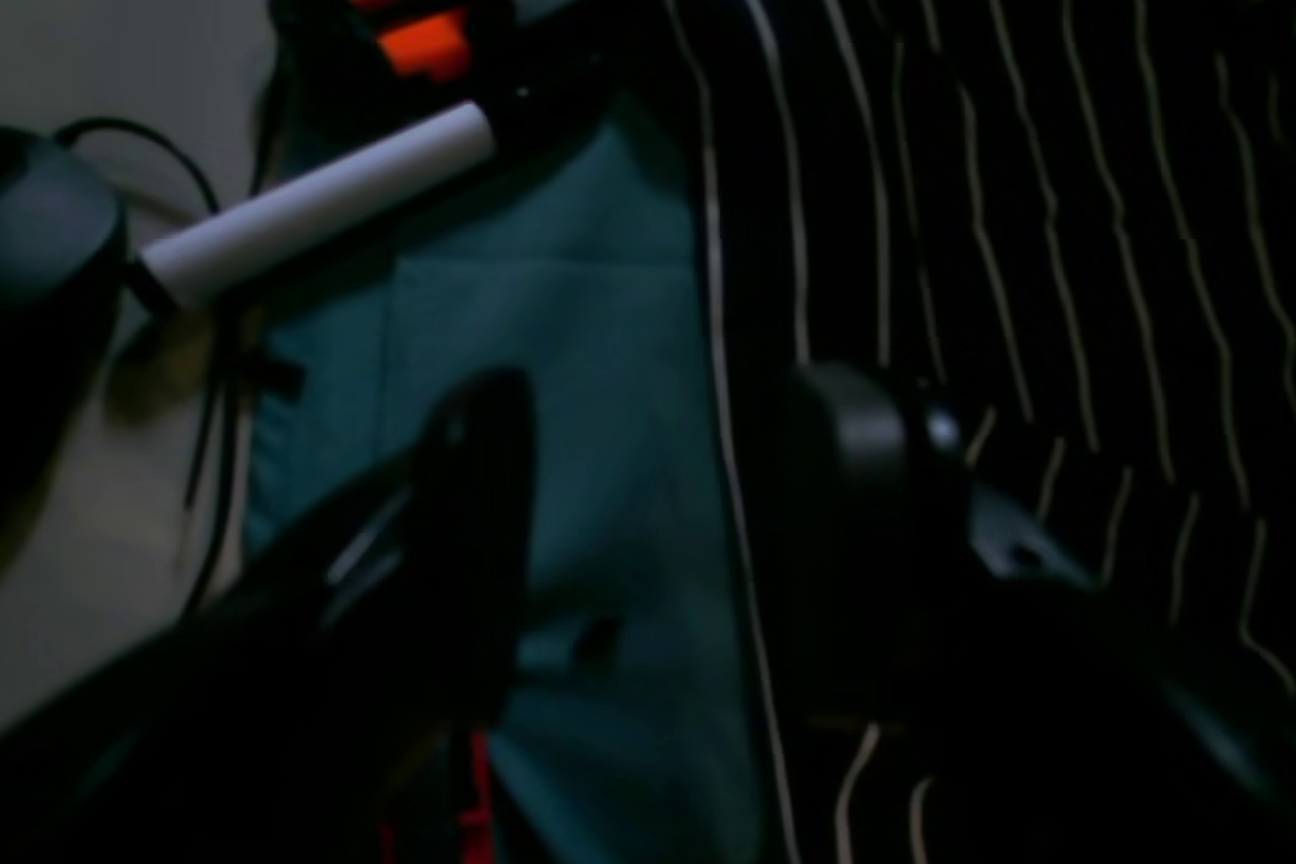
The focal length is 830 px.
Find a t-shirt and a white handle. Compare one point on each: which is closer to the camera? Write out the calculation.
T-shirt: pixel (1145, 250), depth: about 28.8 cm
White handle: pixel (317, 204), depth: about 22.3 cm
Depths: 22.3 < 28.8
Closer to the camera: white handle
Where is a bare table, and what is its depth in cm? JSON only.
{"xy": [166, 466], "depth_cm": 22.2}
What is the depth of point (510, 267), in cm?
24.6
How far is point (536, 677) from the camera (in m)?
0.231
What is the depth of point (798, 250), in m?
0.262
